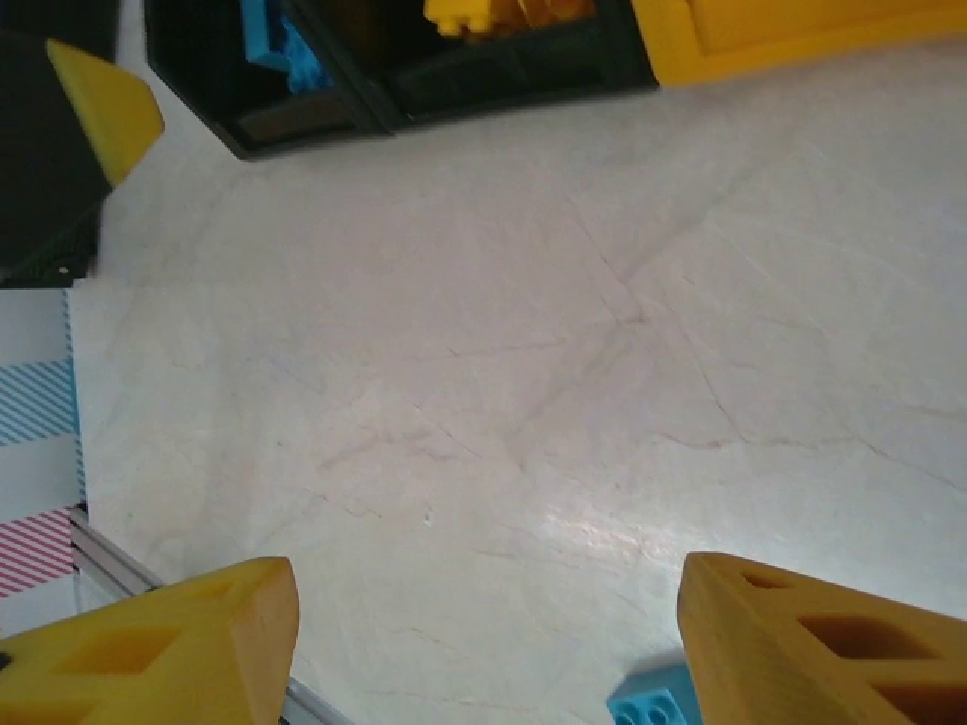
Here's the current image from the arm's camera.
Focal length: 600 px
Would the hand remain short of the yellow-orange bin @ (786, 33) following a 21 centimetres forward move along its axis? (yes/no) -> No.
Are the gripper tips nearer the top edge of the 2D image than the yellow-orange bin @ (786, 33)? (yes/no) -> No.
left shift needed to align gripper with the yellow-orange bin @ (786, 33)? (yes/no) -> No.
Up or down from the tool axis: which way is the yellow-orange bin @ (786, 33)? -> Up.
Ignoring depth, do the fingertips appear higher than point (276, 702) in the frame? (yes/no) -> Yes.
